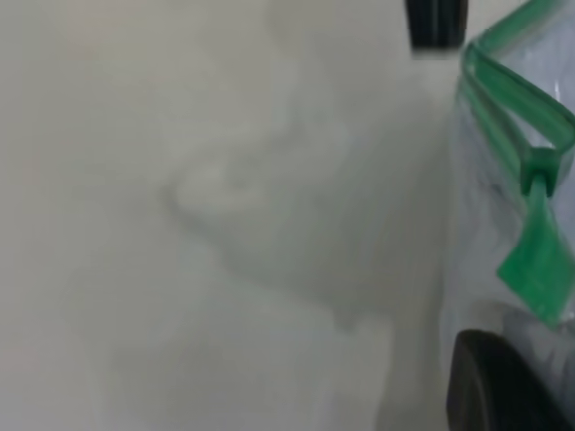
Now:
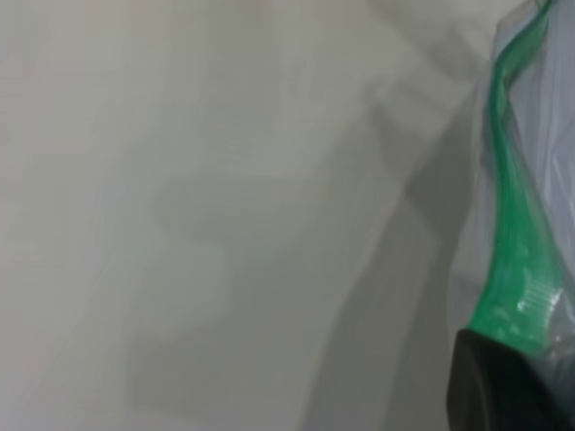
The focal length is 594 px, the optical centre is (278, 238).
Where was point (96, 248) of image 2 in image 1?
out of view
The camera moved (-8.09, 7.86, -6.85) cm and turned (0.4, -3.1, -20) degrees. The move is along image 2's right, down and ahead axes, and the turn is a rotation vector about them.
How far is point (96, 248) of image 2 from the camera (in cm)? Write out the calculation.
Same point in image 1: out of view, so can't triangulate
Depth by eye ≈ 29.0 cm
